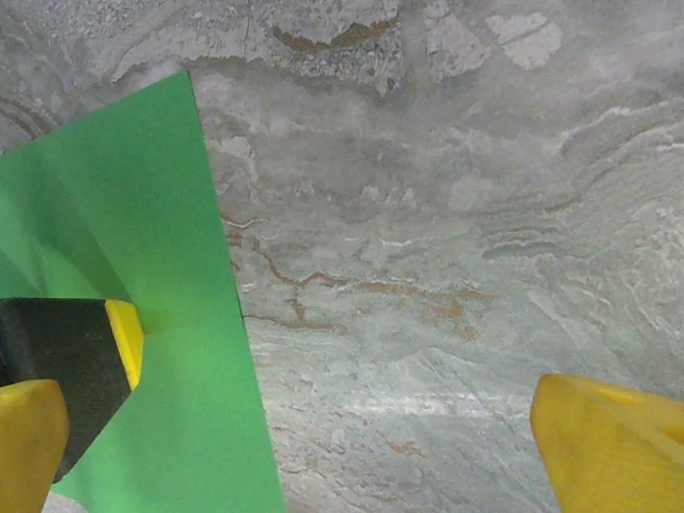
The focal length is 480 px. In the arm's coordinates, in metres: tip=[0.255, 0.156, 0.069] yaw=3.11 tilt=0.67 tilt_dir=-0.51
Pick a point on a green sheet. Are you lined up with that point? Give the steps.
Green sheet: at (99, 208)
Where the gripper would land if it went straight down: (408, 317)
Gap right in the image ≈ -0.142 m
Gap up in the image ≈ 0.025 m
Image right, in the arm's axes = (cos(yaw), sin(yaw)) = (cos(3.11), sin(3.11)) = (-1.000, 0.032)
Image up, in the arm's axes = (-sin(yaw), cos(yaw)) = (-0.032, -1.000)
Move = gap right × image right + gap up × image up = -0.142 × (-1.000, 0.032) + 0.025 × (-0.032, -1.000) = (0.141, -0.030) m
New position = tip + move = (0.255, 0.156) + (0.141, -0.030) = (0.396, 0.126) m
Distance to move = √(0.141² + (-0.030)²) = 0.144 m
Lined up (within 0.02 m)? 0.144 ≥ 0.02, so no
